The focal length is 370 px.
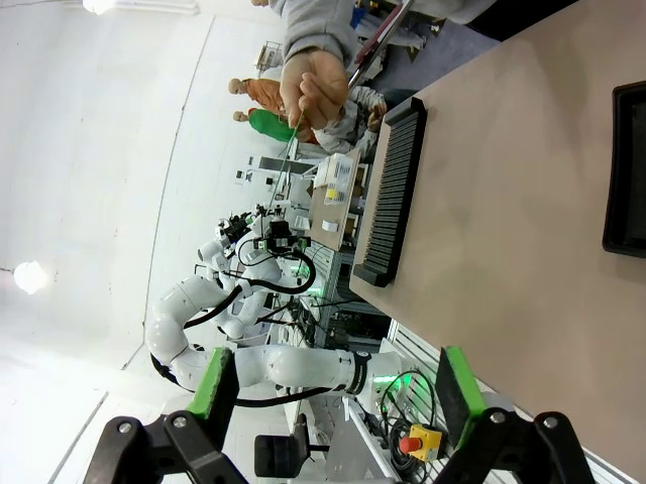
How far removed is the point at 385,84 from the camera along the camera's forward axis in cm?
410.0

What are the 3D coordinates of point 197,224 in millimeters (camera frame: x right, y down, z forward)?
(-1811, -376, 4957)

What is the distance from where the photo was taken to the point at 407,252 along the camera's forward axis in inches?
32.52

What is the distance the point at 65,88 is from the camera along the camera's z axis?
4090 mm

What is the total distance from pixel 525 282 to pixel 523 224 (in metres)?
0.09

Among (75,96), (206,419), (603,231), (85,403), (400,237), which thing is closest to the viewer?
(206,419)

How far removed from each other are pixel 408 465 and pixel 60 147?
5.72 meters

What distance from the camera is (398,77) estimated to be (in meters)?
3.72

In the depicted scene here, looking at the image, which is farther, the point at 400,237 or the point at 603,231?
the point at 400,237

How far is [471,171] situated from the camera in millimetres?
624

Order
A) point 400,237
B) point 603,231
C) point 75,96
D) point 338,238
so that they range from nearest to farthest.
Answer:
point 603,231
point 400,237
point 338,238
point 75,96

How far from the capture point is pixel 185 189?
190.78 inches

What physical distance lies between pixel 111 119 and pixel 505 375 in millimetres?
5570

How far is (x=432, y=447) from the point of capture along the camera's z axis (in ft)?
2.39

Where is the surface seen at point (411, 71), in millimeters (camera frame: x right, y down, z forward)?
(897, -1863, 3386)

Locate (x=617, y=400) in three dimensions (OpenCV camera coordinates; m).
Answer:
(0.300, 0.154, 0.263)

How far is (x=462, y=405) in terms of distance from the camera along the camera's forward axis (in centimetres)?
10.5

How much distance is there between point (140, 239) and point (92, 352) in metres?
1.75

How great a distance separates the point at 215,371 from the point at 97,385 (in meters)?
4.31

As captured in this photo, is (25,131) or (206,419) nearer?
(206,419)

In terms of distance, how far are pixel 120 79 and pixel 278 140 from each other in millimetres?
2608

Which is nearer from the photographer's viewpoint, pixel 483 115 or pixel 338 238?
pixel 483 115

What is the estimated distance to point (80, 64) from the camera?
4.11 m
